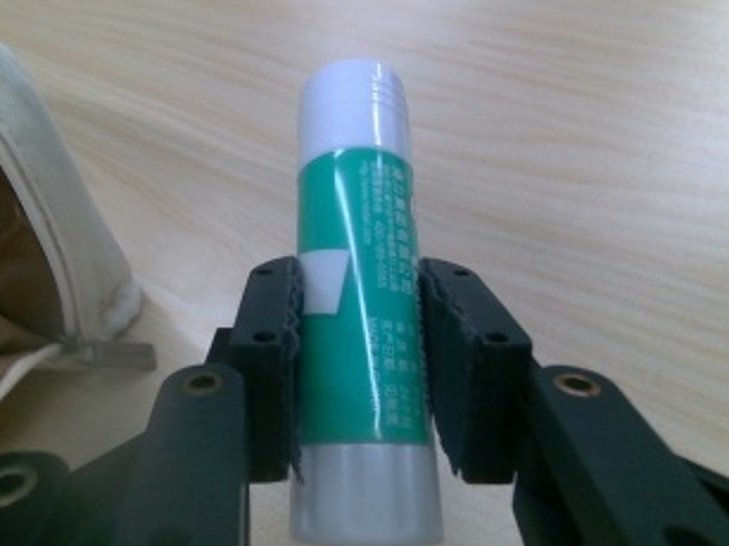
Input: So how far is the green glue stick near (357, 307) from pixel (274, 530)?
Output: approximately 0.090m
Input: How much distance separates the camera from the green glue stick near (357, 307)?
Output: approximately 0.092m
Input: Could you work out the distance between pixel (715, 452) and pixel (93, 20)?
Output: approximately 0.374m
Input: How far is pixel (224, 131) from me, looking through this camera?
Output: approximately 0.243m
Input: Can you tell me which is farther away, pixel (407, 27) or pixel (715, 452)?
Output: pixel (407, 27)
Input: Please report the distance between the lens and pixel (274, 530).
Output: approximately 0.146m
Input: Is pixel (706, 435) or pixel (93, 20) the nearer one?
Output: pixel (706, 435)
Input: Let me know the depth of pixel (599, 388).
Output: approximately 0.071m
